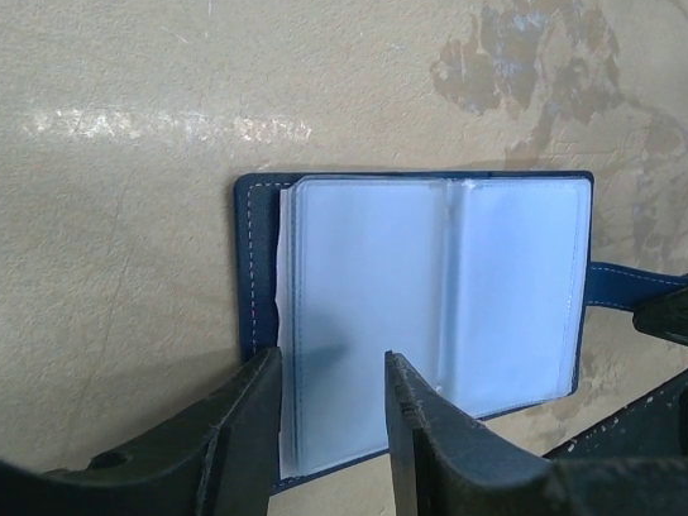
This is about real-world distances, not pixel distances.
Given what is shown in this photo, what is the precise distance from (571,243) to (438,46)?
0.325ft

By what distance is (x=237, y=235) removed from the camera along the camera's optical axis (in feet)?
0.465

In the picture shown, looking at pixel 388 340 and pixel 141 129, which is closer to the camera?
pixel 141 129

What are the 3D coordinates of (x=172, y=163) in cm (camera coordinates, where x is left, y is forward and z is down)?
(4.5, 13.1, -2.5)

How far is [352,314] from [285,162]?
2.06 inches

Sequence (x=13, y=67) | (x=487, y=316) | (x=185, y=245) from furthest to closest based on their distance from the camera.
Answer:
(x=487, y=316), (x=185, y=245), (x=13, y=67)

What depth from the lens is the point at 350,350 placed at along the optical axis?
0.163 meters

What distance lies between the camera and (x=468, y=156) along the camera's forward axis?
19.1 cm

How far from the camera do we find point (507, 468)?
64mm

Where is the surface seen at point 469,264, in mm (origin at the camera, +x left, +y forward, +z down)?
(-48, 186, 3)

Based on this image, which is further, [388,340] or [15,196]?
[388,340]

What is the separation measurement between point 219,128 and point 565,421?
23.4cm

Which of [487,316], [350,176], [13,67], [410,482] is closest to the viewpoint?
[410,482]

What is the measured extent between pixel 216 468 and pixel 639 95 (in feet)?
0.913

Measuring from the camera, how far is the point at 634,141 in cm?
25.9

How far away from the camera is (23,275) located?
0.380ft

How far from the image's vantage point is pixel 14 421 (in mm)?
118

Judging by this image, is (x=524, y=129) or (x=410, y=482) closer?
(x=410, y=482)

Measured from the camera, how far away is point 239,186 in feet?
0.458

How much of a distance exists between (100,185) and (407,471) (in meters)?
0.098

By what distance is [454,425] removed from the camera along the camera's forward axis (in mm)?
87

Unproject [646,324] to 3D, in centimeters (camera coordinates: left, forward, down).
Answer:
(-13.3, 21.0, 2.9)

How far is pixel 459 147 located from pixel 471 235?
34 mm
